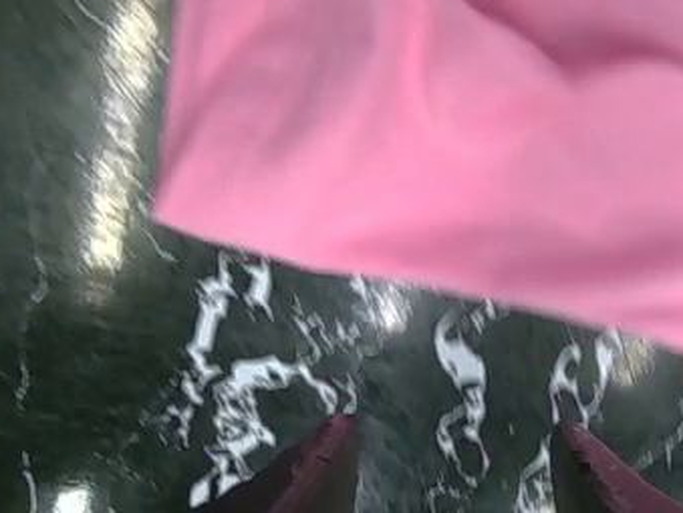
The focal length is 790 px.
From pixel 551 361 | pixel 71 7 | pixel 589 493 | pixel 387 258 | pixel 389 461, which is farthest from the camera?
pixel 389 461

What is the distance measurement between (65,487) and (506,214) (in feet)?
0.71

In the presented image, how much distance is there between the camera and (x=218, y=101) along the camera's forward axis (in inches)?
10.43

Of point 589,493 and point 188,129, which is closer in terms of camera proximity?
point 589,493

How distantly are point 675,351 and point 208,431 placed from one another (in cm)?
20.0

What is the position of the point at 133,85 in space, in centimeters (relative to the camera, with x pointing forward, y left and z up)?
(26.9, 6.5, 5.4)

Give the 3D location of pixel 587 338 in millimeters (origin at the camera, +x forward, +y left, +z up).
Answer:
(315, -102, -34)

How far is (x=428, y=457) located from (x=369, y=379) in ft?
0.17

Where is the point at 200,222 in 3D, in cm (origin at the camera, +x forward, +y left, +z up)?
(27.6, 4.6, 1.1)

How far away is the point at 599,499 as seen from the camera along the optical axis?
101 millimetres

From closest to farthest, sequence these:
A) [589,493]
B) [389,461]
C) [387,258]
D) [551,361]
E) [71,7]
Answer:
[589,493], [71,7], [387,258], [551,361], [389,461]

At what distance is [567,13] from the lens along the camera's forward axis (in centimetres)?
25.7

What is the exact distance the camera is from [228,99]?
0.871 ft

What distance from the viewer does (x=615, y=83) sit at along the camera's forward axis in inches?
10.50

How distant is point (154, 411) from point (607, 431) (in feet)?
0.64

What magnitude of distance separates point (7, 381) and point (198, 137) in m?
0.13

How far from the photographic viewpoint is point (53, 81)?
0.27m

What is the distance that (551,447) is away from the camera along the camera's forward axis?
1.113 ft

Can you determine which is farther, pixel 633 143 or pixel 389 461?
pixel 389 461

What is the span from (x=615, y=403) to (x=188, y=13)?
228 millimetres

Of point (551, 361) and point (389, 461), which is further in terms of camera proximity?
point (389, 461)

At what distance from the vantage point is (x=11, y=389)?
318 millimetres

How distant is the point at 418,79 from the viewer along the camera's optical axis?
10.44 inches
